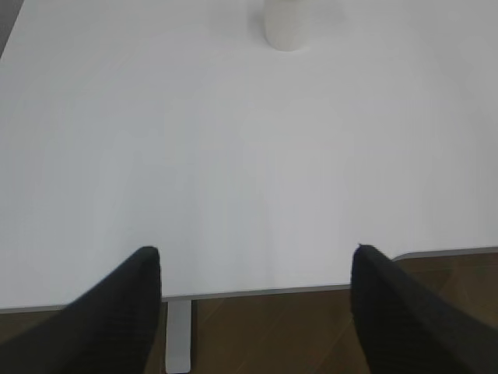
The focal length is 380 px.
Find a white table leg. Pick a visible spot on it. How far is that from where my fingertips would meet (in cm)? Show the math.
Where the fingertips would meet: at (256, 275), depth: about 12.0 cm
White table leg: at (178, 336), depth: about 102.5 cm
Forward = object depth - fingertip depth = 102.5 - 12.0 = 90.5 cm
Right of the fingertips: about -19.0 cm
Down from the fingertips: about 40.1 cm
Straight-line distance = sqrt(forward^2 + right^2 + down^2) = sqrt(90.5^2 + (-19.0)^2 + 40.1^2) = 100.8 cm
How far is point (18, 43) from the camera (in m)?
0.518
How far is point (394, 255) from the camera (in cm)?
35.6
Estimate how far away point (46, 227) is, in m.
0.380
